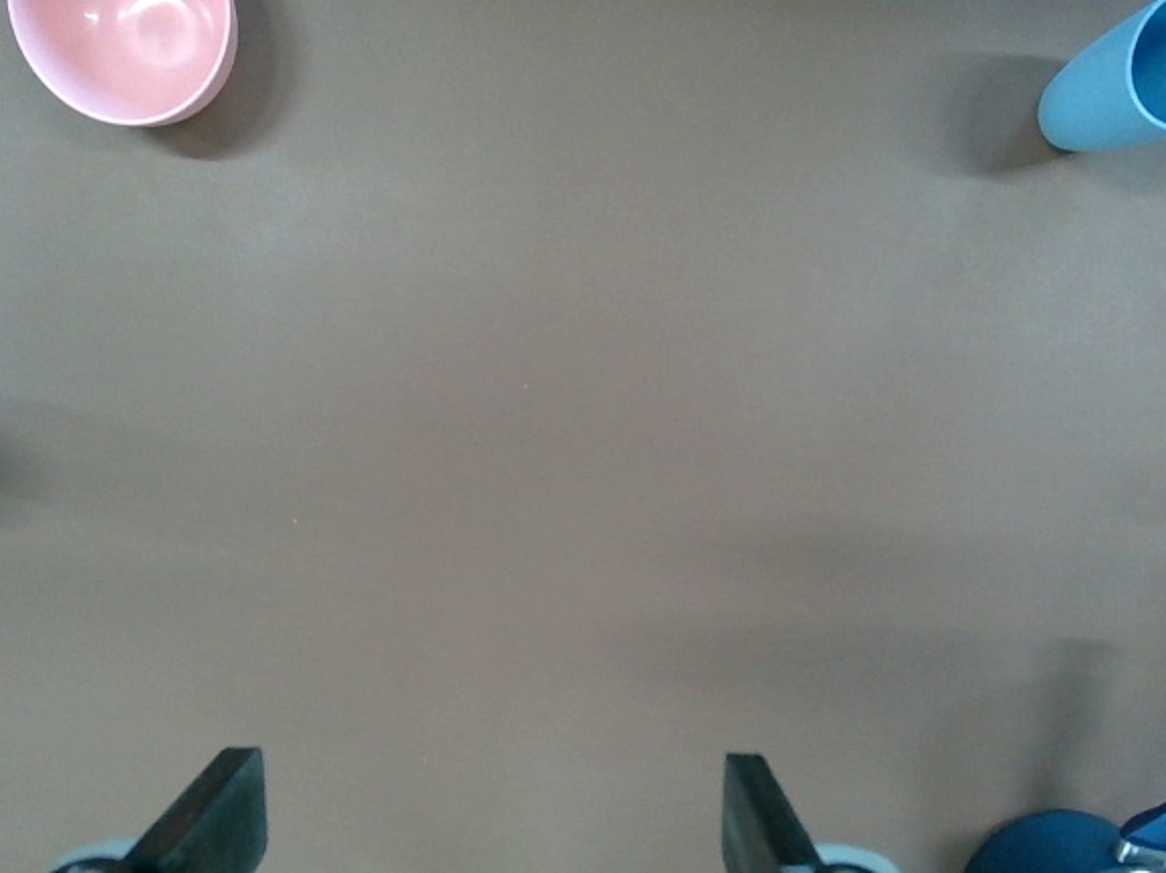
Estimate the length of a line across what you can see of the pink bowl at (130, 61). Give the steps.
True size ~ 12.3 cm
Edges: (29, 63), (232, 63)
Size in the image = 232 - 29 = 203 px
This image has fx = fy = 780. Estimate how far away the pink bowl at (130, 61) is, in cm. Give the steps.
Distance from the camera = focal length * true size / size in the image = 780 * 12.3 / 203 = 47.3 cm
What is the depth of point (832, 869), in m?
0.107
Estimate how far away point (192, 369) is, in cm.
57.2
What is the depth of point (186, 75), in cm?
51.7
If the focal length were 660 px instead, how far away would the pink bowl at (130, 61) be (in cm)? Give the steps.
Distance from the camera = focal length * true size / size in the image = 660 * 12.3 / 203 = 40.0 cm
